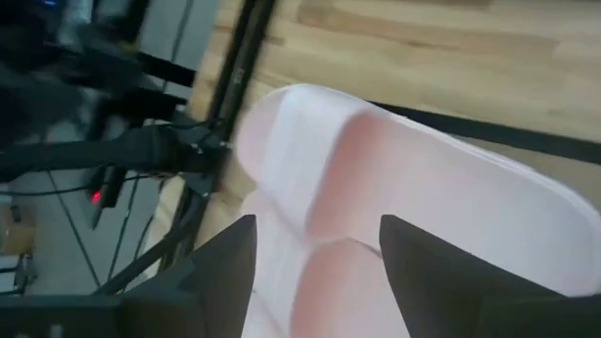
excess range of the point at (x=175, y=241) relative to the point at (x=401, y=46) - 21.7 centimetres
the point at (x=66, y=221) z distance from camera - 360.6 centimetres
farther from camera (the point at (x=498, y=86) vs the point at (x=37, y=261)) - the point at (x=37, y=261)
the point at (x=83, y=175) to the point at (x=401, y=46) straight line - 89.1 centimetres
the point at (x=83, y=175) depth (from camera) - 88.2 centimetres
